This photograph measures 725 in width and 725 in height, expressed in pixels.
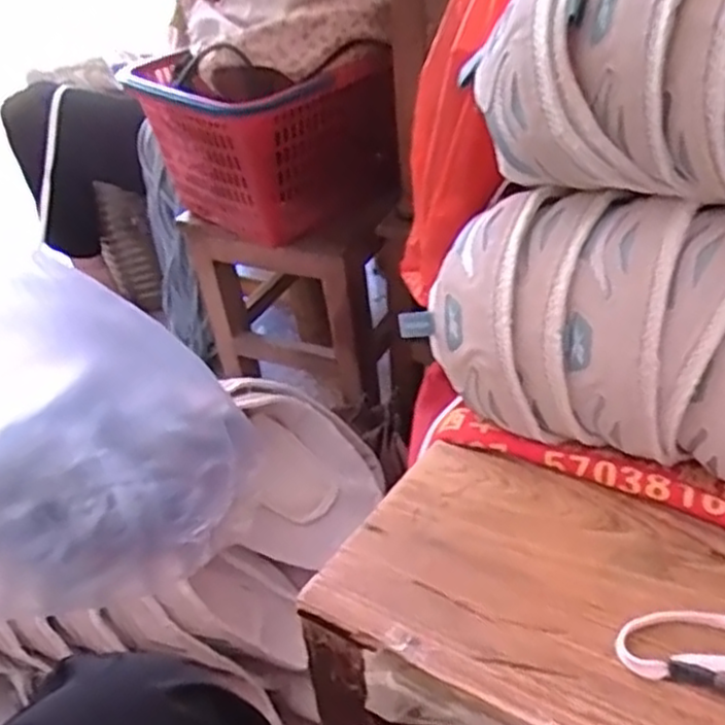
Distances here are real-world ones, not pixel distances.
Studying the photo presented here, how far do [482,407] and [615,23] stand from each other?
232 millimetres

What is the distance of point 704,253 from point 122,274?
131.1 cm

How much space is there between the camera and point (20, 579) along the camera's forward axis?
2.072 ft

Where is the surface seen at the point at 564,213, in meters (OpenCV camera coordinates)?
(0.119, -0.088, 0.448)

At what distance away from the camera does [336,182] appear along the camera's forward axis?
0.810 meters

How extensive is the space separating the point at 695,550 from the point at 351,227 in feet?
1.733

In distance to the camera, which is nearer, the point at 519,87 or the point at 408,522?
the point at 519,87

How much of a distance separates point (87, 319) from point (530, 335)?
1.570 feet

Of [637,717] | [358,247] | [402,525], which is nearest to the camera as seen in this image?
[637,717]

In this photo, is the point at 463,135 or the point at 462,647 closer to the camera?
the point at 462,647

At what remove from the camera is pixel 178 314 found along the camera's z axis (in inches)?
50.35

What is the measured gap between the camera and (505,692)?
1.223 ft

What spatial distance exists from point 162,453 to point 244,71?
14.93 inches

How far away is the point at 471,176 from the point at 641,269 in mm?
151

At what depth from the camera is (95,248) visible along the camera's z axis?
139.5 cm

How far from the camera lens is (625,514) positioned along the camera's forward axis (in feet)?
1.465

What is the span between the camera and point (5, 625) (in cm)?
64.3

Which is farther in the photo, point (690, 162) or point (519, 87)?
point (519, 87)

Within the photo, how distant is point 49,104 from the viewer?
125.8cm

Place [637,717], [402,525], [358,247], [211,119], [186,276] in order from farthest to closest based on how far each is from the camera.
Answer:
1. [186,276]
2. [358,247]
3. [211,119]
4. [402,525]
5. [637,717]

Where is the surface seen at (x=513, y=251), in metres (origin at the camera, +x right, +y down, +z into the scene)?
(0.090, -0.066, 0.452)

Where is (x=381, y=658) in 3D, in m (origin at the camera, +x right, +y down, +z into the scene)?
(0.010, 0.155, 0.398)

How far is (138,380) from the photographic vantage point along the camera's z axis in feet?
2.624
